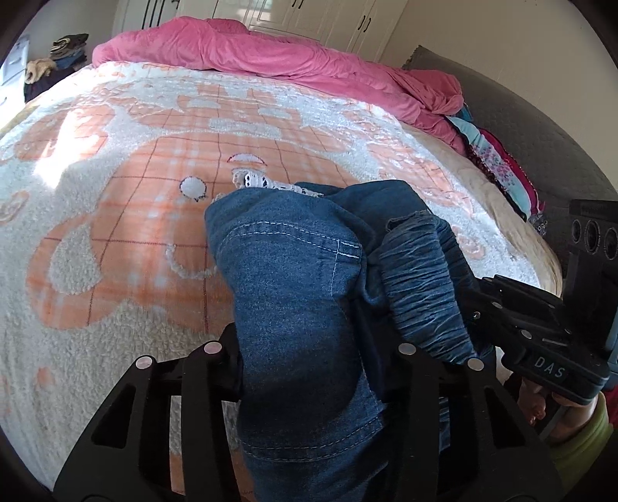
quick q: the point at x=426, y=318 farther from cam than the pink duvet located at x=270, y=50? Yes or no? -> No.
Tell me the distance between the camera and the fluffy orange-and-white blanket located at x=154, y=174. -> 184 mm.
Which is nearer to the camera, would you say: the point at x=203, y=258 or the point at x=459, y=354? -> The point at x=459, y=354.
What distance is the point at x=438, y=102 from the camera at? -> 854 mm.
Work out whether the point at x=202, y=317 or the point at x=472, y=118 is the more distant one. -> The point at x=472, y=118.
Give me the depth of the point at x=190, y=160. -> 214 mm.
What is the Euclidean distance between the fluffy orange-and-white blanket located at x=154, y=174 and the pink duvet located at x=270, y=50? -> 677 mm.
